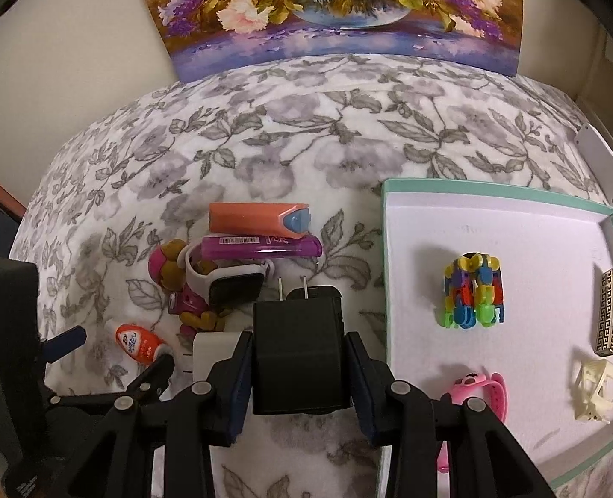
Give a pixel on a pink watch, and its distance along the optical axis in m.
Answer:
[482, 388], 0.123 m

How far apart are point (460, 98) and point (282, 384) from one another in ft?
1.12

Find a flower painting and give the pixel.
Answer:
[341,16]

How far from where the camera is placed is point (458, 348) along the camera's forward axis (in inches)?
5.49

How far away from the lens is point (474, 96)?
0.24 metres

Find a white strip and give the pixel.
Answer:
[603, 168]

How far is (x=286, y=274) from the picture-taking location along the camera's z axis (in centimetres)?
18.3

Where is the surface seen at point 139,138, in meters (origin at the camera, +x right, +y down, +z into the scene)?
(-0.251, -0.176, 0.317)

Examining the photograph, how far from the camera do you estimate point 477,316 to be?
0.12 m

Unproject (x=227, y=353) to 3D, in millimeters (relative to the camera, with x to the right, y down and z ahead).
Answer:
(-46, 60, 140)

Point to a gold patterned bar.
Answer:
(608, 317)

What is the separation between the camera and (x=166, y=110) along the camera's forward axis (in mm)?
336

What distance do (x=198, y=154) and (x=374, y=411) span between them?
28.2 cm

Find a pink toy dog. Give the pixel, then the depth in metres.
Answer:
(166,264), 0.165 metres

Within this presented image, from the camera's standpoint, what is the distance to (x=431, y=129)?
0.22 metres

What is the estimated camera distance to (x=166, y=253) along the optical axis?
0.17m

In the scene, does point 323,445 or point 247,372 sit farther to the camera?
point 323,445

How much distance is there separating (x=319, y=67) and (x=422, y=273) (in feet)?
1.01

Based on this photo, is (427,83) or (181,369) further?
(427,83)

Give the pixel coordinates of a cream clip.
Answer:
(598, 388)

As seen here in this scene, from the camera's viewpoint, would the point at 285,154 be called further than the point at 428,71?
No

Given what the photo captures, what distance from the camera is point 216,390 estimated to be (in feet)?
0.23

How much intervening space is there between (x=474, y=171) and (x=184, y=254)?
243mm
